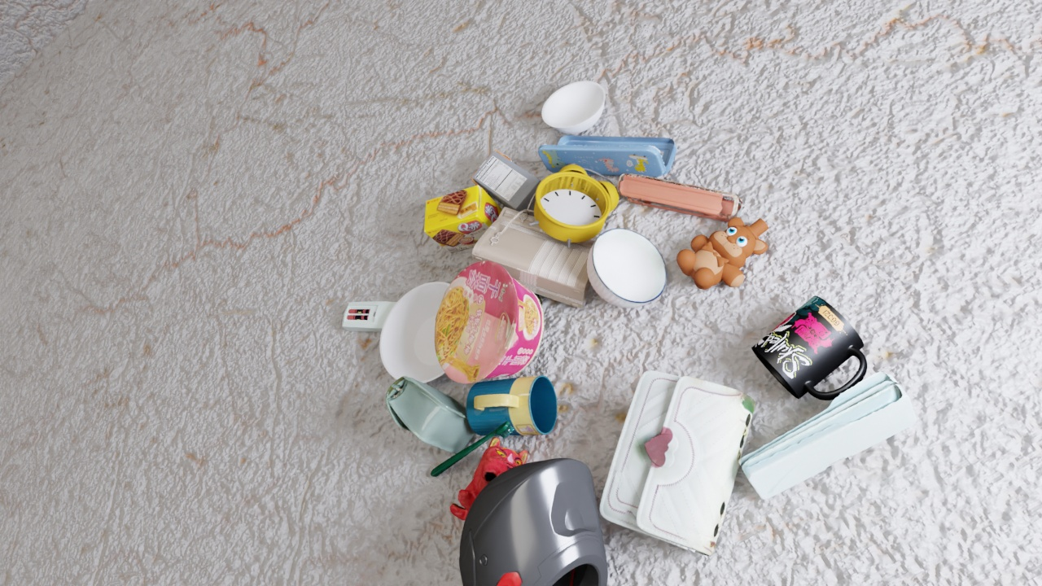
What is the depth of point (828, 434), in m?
0.82
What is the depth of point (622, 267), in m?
1.03
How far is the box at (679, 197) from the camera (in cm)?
110.0
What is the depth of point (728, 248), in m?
0.98
